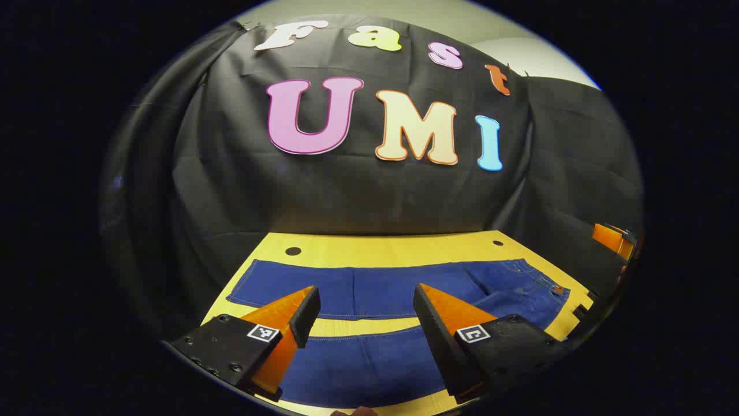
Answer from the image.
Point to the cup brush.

I can't spot any cup brush.

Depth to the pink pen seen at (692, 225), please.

I'd need a view that shows the pink pen, and this one doesn't.

Give the pixel coordinates of a black cloth wall.

(358, 185)

